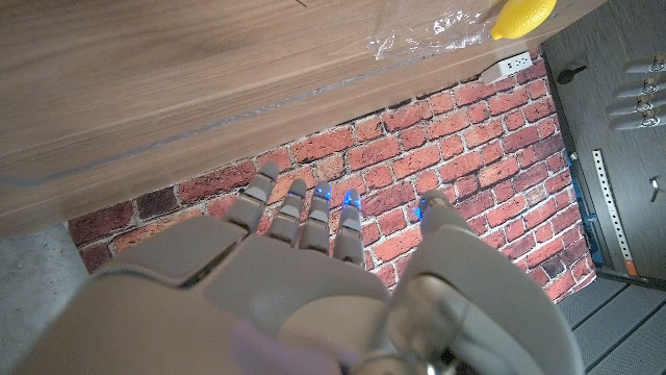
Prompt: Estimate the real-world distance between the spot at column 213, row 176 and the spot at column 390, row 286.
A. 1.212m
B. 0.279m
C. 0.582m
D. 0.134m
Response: C

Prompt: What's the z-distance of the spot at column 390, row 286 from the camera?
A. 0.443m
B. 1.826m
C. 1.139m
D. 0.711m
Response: D

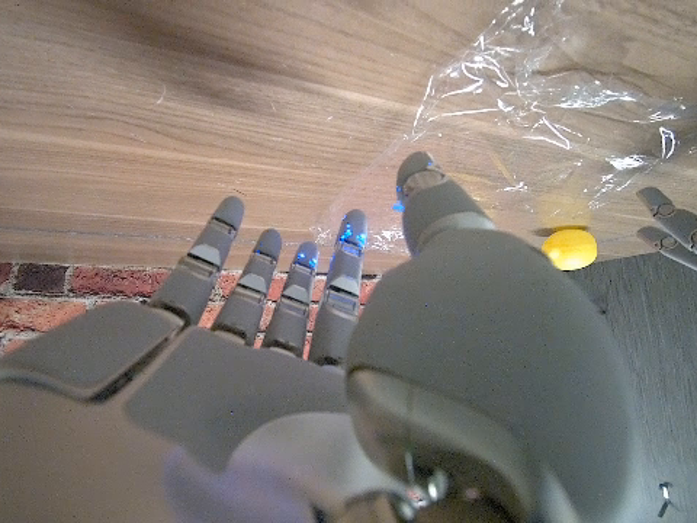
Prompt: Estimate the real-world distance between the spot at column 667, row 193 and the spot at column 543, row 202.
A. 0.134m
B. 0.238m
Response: A

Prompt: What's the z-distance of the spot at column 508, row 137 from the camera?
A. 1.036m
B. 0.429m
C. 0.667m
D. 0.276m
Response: D

